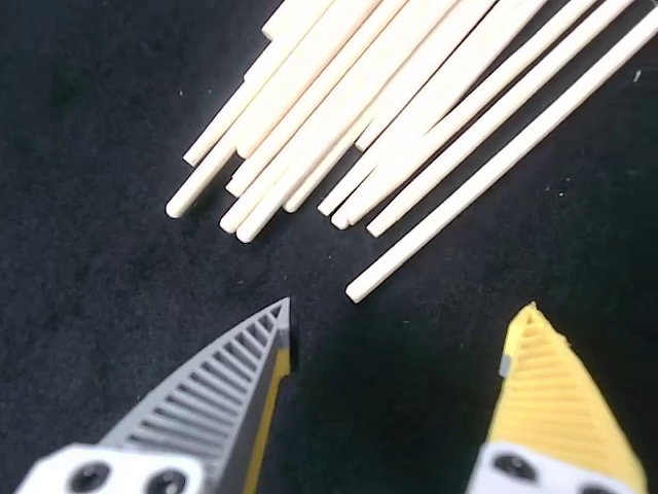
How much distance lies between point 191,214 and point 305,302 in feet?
0.17

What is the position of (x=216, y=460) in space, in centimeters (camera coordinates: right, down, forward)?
(-1.7, 3.7, 8.0)

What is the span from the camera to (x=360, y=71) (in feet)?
0.50

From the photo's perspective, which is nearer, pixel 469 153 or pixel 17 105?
pixel 469 153

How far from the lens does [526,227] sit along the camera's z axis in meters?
0.14

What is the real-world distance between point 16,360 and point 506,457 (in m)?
0.16

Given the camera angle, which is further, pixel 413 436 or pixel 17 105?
pixel 17 105

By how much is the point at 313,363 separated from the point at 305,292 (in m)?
0.02

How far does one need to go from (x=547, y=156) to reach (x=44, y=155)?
17.6cm

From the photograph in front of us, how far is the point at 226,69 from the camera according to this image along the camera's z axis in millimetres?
168

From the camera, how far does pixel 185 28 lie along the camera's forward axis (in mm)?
174

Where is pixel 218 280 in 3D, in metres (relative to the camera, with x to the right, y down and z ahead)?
(-0.033, 0.013, 0.156)

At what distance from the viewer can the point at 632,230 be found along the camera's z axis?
136 mm

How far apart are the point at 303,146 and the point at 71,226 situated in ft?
0.30

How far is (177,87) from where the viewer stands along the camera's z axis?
0.561 feet

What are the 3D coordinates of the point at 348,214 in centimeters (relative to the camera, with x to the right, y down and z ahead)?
(0.9, -0.8, 14.6)

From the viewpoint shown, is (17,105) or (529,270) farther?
(17,105)

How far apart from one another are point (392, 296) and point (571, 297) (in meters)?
0.05

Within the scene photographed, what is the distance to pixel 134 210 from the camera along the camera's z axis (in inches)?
6.55

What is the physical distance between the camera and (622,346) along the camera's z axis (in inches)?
5.17

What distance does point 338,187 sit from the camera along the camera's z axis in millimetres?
148
